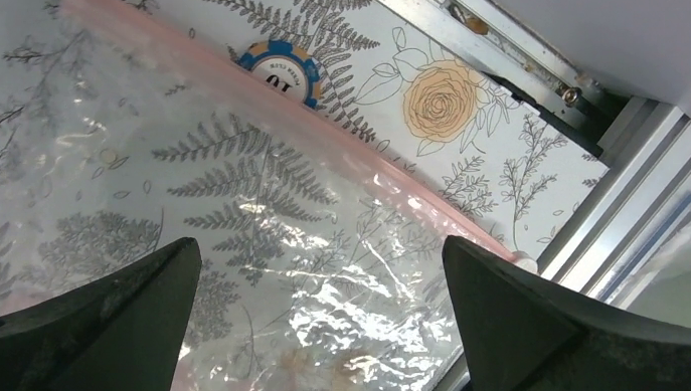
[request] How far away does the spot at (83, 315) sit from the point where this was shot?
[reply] 80 mm
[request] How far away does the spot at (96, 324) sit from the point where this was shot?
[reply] 82 mm
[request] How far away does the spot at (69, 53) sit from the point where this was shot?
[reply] 169 mm
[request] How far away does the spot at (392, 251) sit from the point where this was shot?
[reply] 253 mm
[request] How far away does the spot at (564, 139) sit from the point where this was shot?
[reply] 252 mm
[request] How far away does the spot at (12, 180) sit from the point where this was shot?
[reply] 182 mm
